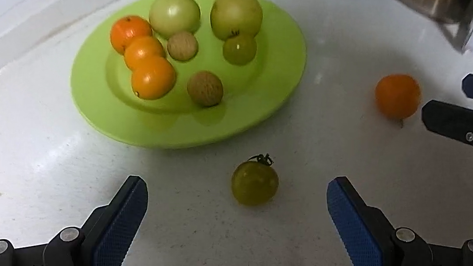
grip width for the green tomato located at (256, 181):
2.8 centimetres
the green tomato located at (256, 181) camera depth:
15.4 centimetres
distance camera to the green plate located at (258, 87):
21.5 centimetres
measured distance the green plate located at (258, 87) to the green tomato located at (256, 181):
8.4 centimetres
